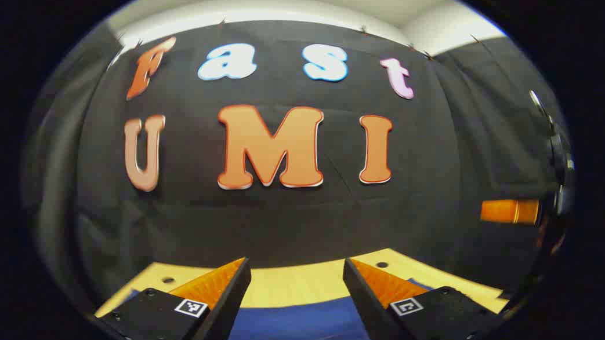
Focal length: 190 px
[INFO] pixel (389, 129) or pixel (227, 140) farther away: pixel (389, 129)
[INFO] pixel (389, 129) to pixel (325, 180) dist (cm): 32
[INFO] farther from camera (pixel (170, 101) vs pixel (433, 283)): pixel (170, 101)
